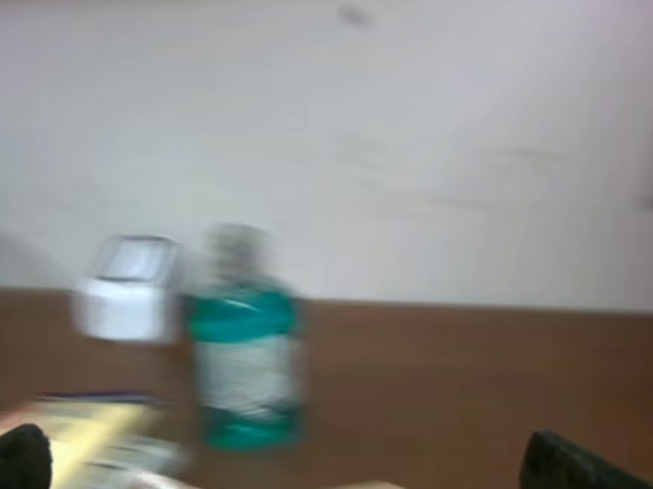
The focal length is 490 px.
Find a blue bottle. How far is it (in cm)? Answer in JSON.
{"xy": [246, 310], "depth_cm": 34.8}
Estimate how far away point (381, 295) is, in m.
0.65
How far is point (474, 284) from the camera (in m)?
0.63
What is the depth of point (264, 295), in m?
0.35
